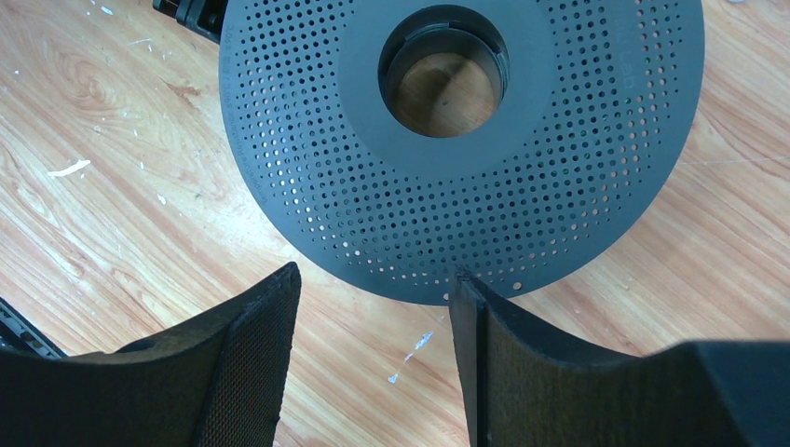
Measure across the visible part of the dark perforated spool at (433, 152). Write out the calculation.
True size ≈ 18.2 cm
Edges: (234, 152), (679, 152)
Apparent size = 679 - 234 = 445 px
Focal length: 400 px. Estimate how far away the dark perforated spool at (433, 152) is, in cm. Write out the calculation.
Distance from the camera = focal length · true size / apparent size = 400 · 18.2 / 445 = 16.4 cm
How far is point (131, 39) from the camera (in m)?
0.26
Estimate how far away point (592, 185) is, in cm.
15.9
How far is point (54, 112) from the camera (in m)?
0.27
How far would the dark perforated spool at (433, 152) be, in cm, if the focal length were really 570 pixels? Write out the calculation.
Distance from the camera = focal length · true size / apparent size = 570 · 18.2 / 445 = 23.3 cm
